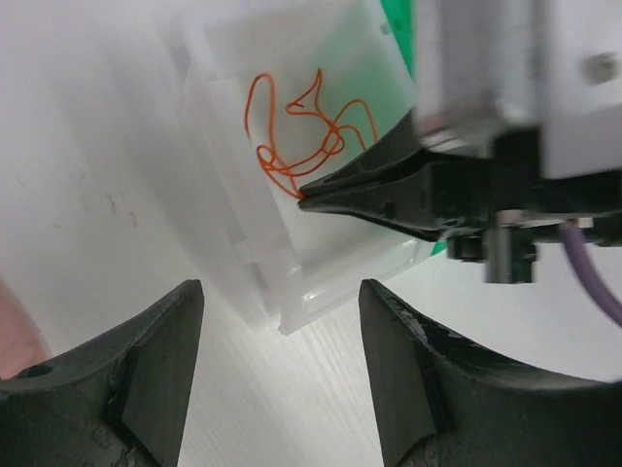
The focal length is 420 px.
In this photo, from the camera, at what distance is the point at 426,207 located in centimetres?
14.4

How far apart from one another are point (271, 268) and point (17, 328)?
140mm

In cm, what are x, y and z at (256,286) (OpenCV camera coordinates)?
(-3.7, 3.6, 28.1)

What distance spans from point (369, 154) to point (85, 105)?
0.591 feet

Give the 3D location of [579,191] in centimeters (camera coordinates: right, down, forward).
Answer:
(5.5, -0.9, 8.8)

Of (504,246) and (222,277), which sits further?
(222,277)

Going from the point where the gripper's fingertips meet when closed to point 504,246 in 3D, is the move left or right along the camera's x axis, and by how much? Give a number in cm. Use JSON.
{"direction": "right", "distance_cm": 7.3}

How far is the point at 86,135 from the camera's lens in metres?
0.247

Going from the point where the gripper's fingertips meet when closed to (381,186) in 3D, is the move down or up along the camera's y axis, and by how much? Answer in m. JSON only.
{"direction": "up", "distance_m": 0.039}

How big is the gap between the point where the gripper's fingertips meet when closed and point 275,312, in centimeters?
14.1

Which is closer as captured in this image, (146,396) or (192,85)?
(146,396)

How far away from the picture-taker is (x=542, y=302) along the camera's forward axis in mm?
389

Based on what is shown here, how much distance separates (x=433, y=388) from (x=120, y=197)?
230 millimetres

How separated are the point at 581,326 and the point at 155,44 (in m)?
0.436

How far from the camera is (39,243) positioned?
0.231m

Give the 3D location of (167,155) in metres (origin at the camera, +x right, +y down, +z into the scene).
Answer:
(-0.093, -0.050, 0.266)

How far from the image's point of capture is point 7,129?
0.754 feet

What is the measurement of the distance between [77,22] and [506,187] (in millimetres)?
274

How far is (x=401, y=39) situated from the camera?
255mm

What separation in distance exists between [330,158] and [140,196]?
0.137 metres

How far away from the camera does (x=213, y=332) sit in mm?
267

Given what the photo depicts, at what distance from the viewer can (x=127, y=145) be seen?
0.841 feet

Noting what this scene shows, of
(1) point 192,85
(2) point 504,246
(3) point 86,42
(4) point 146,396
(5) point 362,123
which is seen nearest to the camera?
(4) point 146,396

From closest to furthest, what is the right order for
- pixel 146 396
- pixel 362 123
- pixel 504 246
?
pixel 146 396
pixel 504 246
pixel 362 123

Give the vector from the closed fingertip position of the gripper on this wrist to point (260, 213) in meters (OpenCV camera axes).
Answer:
(-0.014, -0.029, 0.061)

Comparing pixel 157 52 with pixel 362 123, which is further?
pixel 362 123

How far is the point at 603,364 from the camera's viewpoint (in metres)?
0.412
